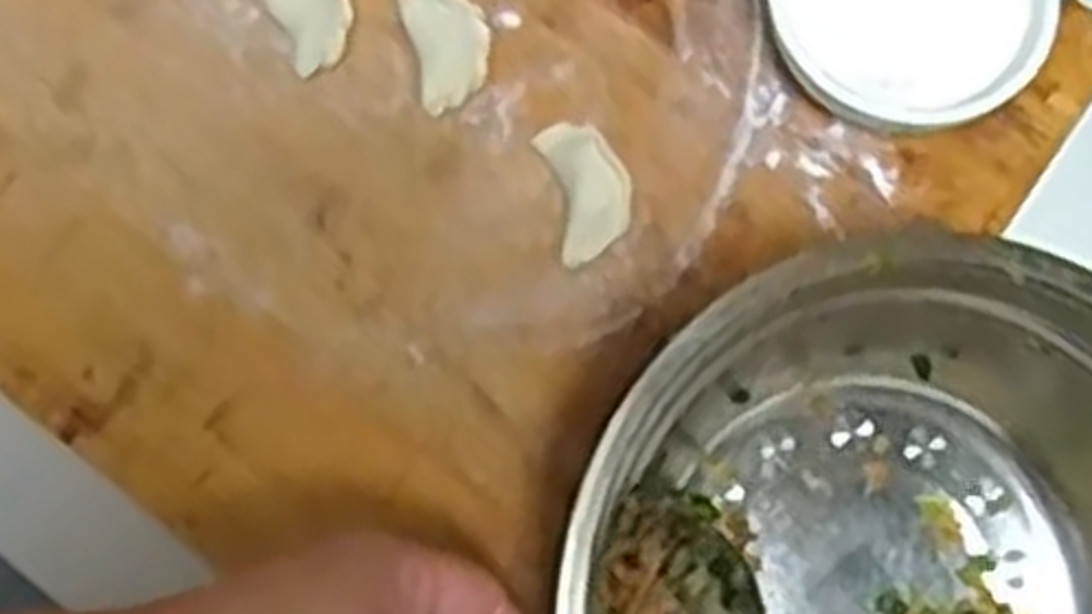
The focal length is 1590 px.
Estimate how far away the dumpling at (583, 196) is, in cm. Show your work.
Edge pixels: (559, 122), (594, 261)
Real span ≈ 5.1 cm
Span in the image = √((594 - 559)² + (261 - 122)²) = 143 px
Distance from the camera = focal length · real span / span in the image = 1590 · 5.1 / 143 = 56.7 cm
